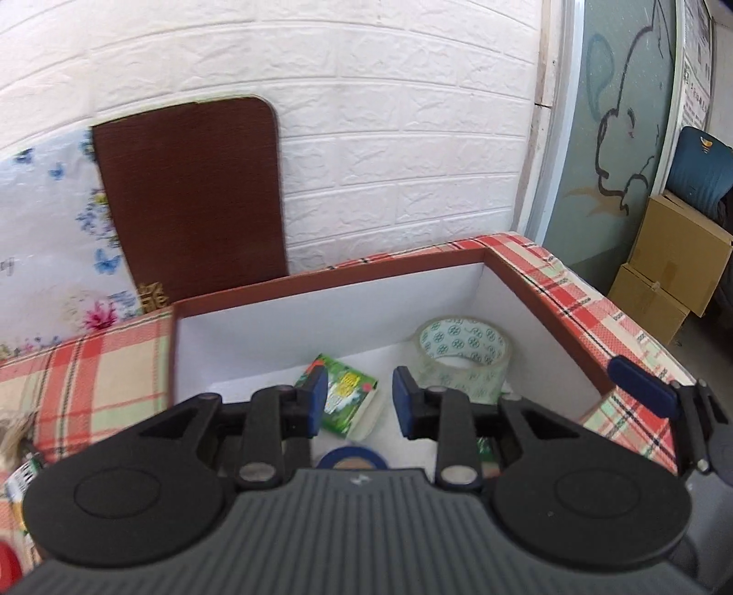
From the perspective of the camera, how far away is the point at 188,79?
0.277 meters

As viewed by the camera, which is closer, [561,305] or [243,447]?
[243,447]

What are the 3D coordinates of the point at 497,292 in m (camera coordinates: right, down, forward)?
(0.128, -0.003, 0.295)

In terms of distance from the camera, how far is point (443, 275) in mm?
301

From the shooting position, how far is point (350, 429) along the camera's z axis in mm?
257

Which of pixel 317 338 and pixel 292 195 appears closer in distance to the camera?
pixel 317 338

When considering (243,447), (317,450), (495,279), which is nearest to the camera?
(243,447)

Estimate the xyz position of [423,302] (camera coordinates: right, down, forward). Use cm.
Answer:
(6.2, 0.7, 31.3)

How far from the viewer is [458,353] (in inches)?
12.73

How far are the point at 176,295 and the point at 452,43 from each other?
0.506m

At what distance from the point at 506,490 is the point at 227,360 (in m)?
0.267

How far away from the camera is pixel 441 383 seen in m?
0.253

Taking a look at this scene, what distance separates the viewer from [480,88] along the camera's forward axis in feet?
1.430

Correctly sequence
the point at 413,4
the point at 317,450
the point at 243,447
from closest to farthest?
the point at 243,447, the point at 317,450, the point at 413,4

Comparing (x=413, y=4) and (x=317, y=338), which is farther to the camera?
(x=413, y=4)

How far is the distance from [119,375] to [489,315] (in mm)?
379

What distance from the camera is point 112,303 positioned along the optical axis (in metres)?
0.344

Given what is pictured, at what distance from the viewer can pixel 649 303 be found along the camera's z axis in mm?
844

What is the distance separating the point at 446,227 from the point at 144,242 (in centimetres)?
46.2

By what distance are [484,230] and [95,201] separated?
2.041 ft

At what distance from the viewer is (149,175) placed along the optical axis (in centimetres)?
29.6

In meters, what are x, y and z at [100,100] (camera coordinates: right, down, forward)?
(-0.269, -0.205, 0.237)

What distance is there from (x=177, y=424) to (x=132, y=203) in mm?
326
